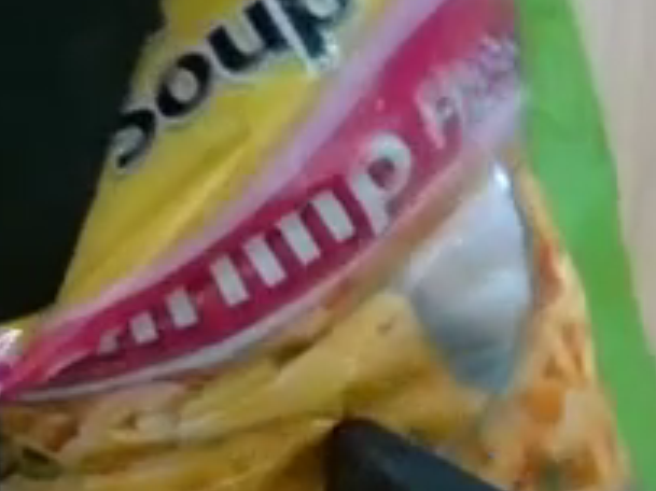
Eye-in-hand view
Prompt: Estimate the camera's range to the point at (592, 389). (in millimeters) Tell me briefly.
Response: The point at (592, 389) sits about 129 millimeters away.

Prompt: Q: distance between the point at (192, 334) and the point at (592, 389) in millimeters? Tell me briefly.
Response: Approximately 52 millimeters.

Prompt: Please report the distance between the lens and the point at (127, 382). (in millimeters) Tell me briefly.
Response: Close to 98 millimeters.

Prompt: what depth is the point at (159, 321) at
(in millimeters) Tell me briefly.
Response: Estimated at 97 millimeters.

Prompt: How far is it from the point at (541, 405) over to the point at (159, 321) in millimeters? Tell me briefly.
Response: Around 47 millimeters.

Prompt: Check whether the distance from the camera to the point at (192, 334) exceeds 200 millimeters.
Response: No.

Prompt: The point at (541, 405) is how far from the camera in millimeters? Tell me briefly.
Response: The camera is 122 millimeters from the point at (541, 405).

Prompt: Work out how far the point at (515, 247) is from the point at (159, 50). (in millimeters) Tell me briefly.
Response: ~44 millimeters

